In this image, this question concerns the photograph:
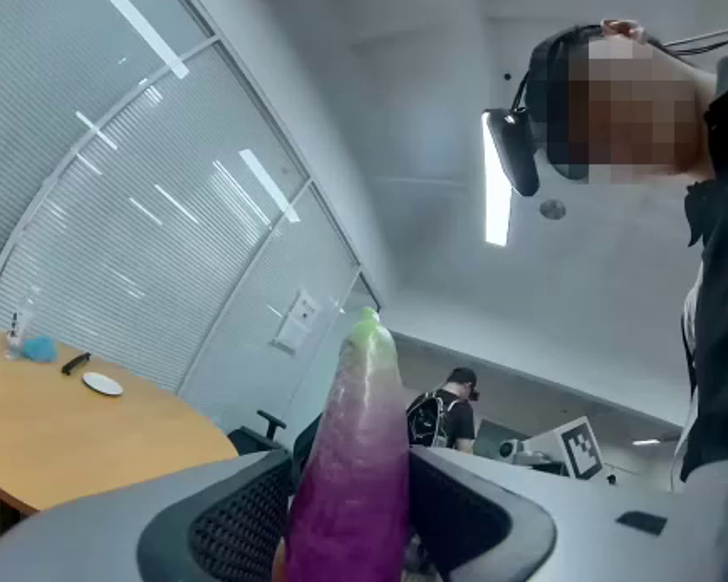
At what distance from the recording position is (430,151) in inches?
84.29

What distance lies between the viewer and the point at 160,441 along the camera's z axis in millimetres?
543

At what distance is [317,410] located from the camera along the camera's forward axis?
2534mm

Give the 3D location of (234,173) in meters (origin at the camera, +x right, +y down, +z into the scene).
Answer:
(-0.730, -0.695, 1.310)

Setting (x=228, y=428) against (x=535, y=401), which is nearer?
(x=228, y=428)

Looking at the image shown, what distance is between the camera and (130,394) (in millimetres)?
685

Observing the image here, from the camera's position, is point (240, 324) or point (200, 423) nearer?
point (200, 423)

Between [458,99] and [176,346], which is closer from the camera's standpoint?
[176,346]

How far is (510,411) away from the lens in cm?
451.8

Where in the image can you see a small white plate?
[103, 383]

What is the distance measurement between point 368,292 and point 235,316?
67.27 inches

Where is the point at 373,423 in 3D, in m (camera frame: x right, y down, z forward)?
(0.004, 0.047, 0.083)

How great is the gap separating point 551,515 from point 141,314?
1488 mm

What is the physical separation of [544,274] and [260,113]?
3.079 meters

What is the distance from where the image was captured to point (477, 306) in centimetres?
310.3

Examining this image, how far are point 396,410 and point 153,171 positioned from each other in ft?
4.721

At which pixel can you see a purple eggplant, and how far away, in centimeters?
(354,524), 5.9 centimeters

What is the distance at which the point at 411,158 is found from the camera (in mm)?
2263

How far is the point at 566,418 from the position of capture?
13.866ft
